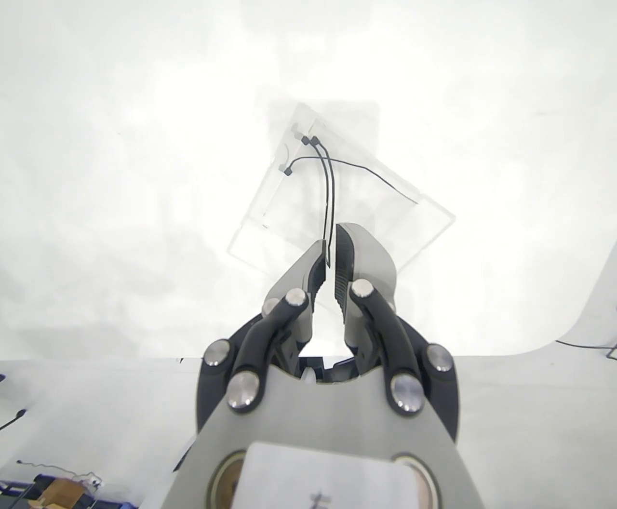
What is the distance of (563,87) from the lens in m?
0.112

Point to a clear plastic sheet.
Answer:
[385,207]

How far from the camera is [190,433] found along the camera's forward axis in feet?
6.193

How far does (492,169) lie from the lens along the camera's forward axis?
13.3cm

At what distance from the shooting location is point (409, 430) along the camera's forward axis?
5.8cm

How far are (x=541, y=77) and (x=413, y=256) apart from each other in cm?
12.0

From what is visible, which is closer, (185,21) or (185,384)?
(185,21)

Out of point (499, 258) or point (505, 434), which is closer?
point (499, 258)

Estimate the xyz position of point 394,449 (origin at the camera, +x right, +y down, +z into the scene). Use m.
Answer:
(0.018, 0.056, 0.057)

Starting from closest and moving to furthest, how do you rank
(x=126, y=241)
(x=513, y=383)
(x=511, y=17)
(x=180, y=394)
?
(x=511, y=17)
(x=126, y=241)
(x=513, y=383)
(x=180, y=394)

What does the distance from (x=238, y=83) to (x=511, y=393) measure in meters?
1.881

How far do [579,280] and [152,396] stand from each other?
2.481 meters

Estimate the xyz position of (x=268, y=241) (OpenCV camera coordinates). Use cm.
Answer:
(-4.6, 0.2, 17.1)

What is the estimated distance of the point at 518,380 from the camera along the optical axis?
3.938 ft

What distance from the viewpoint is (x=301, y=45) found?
0.378ft

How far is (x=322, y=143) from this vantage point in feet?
0.444

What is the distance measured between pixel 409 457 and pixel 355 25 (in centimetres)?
17.4

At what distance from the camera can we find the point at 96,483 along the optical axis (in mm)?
2600
